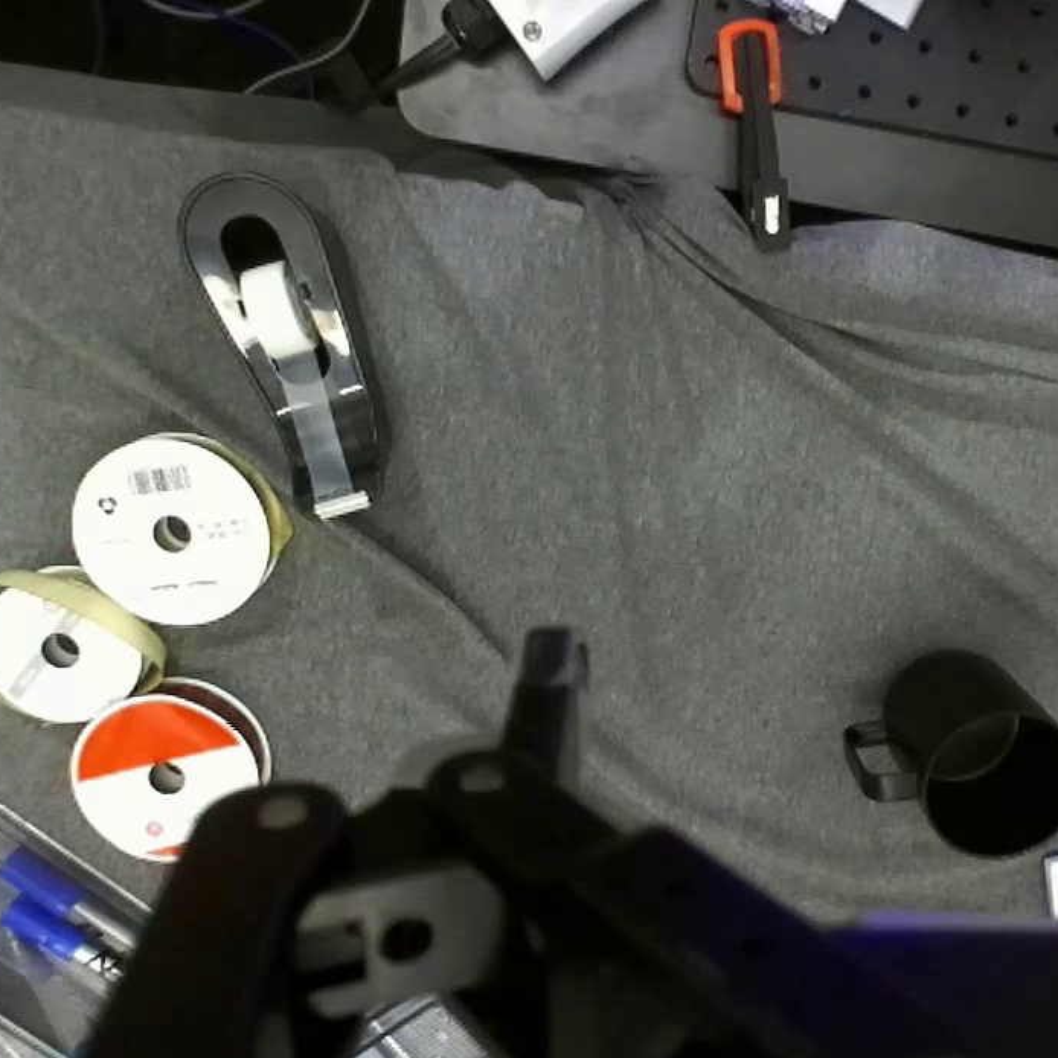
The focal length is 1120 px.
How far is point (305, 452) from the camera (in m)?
0.540
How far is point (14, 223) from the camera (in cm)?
56.0
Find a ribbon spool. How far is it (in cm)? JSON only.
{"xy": [179, 516], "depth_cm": 58.4}
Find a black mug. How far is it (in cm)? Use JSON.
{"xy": [985, 756], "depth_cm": 62.9}
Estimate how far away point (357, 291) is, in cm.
56.8
